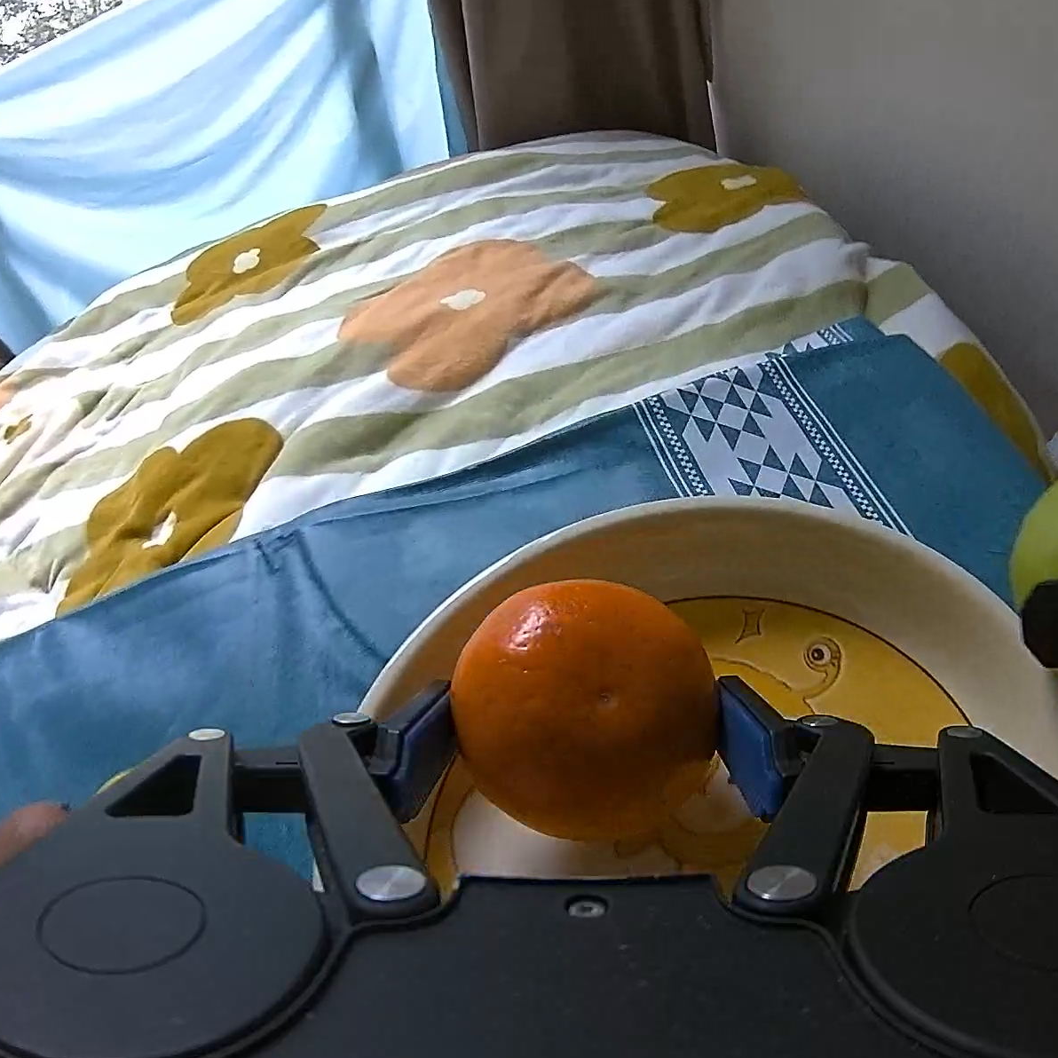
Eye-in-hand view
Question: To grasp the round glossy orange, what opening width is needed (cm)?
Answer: 5.6 centimeters.

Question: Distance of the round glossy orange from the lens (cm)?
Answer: 12.1 centimeters.

